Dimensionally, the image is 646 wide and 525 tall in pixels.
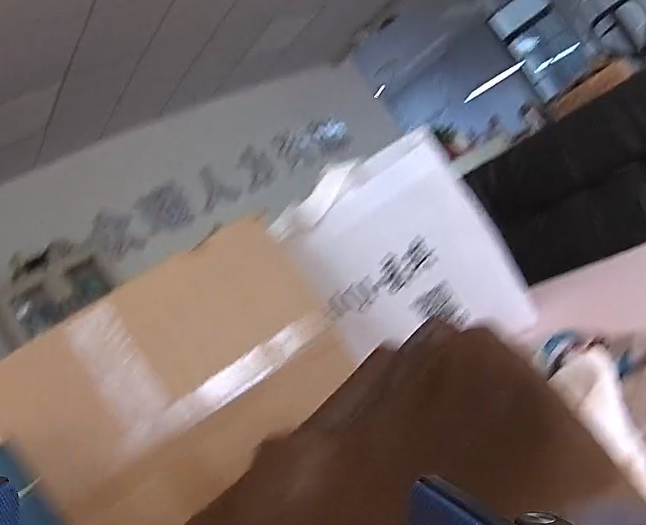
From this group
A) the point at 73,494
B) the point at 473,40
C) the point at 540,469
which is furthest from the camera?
the point at 473,40

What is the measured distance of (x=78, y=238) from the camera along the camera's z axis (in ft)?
13.06

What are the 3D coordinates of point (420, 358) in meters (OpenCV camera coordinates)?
(0.056, 0.053, 0.336)

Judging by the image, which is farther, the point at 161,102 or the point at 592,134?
the point at 161,102

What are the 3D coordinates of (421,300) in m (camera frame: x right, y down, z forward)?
(0.111, 0.041, 0.673)

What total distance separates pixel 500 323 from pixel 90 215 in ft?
12.77

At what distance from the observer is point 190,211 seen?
14.855ft

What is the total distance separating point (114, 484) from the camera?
0.47m

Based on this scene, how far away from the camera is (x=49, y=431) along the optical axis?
463 mm

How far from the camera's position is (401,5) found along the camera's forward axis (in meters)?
5.49

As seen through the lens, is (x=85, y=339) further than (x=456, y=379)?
Yes

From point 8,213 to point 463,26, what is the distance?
4498 millimetres

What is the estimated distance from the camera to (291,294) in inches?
22.89

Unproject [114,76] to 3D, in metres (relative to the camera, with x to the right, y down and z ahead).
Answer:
(-1.270, -1.210, 3.560)

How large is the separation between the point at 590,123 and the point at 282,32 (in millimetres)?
3500

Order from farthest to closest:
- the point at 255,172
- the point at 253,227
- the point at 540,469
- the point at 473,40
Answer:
1. the point at 473,40
2. the point at 255,172
3. the point at 253,227
4. the point at 540,469

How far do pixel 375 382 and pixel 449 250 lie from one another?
336 millimetres

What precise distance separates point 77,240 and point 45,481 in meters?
3.84

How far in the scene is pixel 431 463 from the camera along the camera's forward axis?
0.889ft

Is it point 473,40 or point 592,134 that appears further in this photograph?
point 473,40

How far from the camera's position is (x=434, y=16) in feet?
18.07

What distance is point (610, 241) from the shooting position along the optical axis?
1.51m

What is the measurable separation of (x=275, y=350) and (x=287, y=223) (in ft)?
0.48
